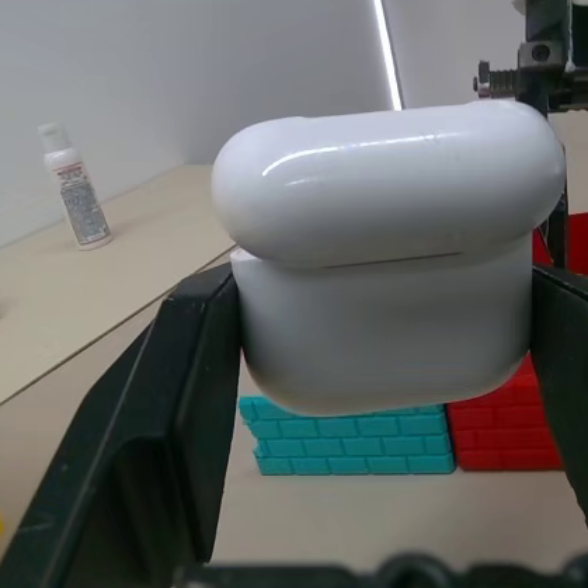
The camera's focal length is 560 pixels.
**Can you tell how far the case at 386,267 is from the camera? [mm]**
Around 84 mm

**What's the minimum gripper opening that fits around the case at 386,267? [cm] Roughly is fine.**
Around 5 cm

